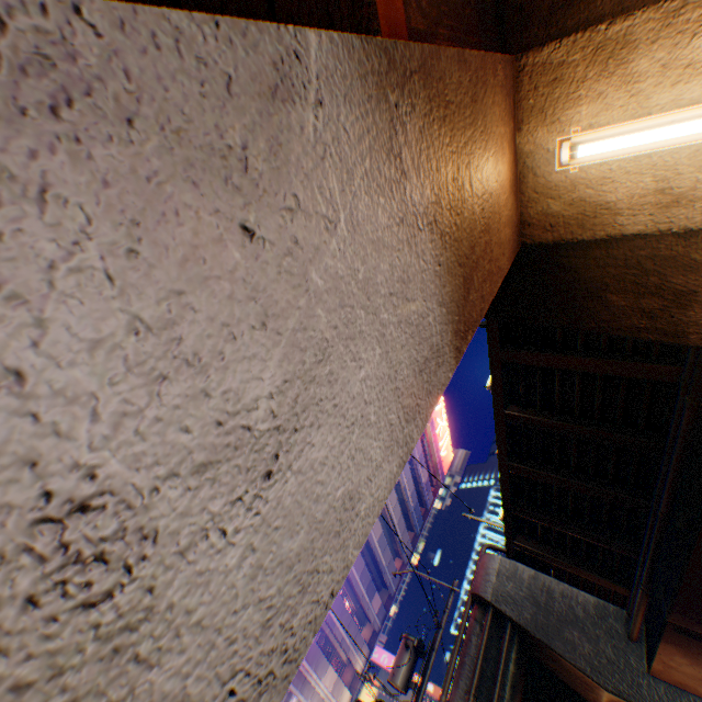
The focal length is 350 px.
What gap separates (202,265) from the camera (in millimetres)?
688

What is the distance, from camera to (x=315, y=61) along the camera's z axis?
3.00ft

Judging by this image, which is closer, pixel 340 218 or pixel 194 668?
pixel 194 668

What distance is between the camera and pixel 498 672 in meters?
9.26

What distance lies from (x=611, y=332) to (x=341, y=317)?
442cm

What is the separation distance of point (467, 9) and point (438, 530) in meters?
86.9

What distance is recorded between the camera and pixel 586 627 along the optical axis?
936cm

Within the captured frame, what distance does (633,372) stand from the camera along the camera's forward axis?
6.20 metres

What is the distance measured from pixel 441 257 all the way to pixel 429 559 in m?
83.9

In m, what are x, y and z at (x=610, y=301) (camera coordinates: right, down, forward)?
(2.98, -0.57, 4.03)

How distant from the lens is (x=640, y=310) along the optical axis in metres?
3.87

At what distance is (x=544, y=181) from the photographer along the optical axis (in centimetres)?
306

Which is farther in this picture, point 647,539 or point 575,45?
point 647,539

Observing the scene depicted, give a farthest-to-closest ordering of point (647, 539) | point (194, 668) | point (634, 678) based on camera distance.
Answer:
point (634, 678) → point (647, 539) → point (194, 668)

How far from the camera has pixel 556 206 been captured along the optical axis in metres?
3.12

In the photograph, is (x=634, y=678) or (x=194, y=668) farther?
(x=634, y=678)

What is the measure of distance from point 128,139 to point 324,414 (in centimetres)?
76

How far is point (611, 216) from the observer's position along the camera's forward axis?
2963mm

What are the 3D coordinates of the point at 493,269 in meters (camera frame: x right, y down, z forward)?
(1.06, -0.61, 2.62)

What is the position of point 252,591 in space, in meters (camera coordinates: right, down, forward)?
(-0.24, 0.58, 0.85)

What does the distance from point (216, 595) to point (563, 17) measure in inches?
188

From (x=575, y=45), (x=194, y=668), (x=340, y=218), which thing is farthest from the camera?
(x=575, y=45)

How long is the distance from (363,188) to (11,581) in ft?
3.88
